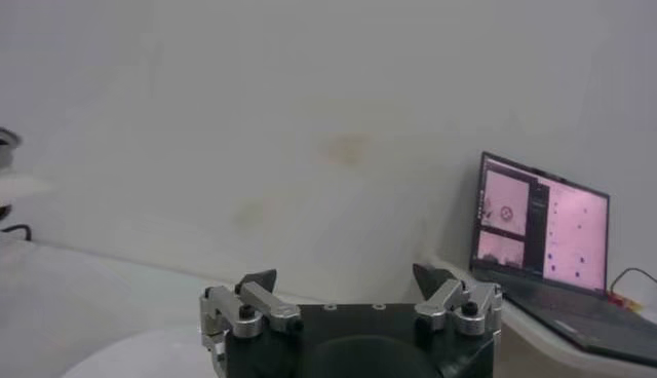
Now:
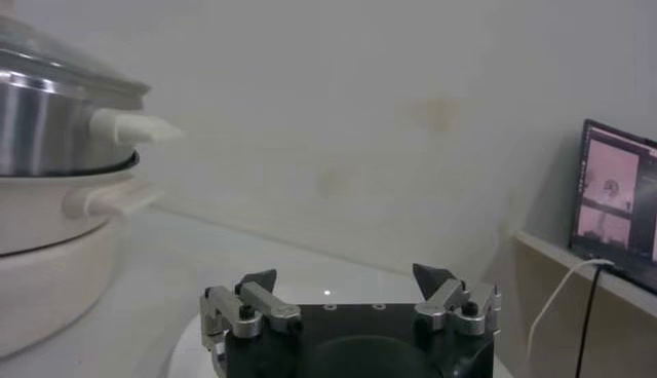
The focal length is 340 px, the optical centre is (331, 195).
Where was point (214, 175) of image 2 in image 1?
[126, 213]
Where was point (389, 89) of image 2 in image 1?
[301, 127]
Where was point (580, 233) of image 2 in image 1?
[480, 257]
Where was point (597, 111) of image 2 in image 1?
[493, 144]
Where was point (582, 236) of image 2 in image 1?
[482, 259]
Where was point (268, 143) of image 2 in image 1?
[182, 180]
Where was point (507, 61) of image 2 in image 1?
[410, 100]
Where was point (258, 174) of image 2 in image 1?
[173, 211]
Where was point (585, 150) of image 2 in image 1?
[483, 180]
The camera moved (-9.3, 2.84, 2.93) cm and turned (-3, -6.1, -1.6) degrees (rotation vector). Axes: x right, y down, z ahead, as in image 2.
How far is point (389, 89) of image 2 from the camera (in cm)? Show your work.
Same point in image 1: (301, 127)
Lens distortion: small
Without the rotation = (301, 127) rotated by (3, 6.1, 1.6) degrees = (339, 108)
Parallax in x = 339 - 389 = -50 px
Pixels from centre = 339 - 331 = 8 px
Depth = (focal length * move right - pixels from centre * move ahead) / parallax = (340 * (-9.3) - 8 * 2.93) / (-50) = (-3162 - 23.44) / (-50) = -3185.44 / (-50) = 63.7 cm
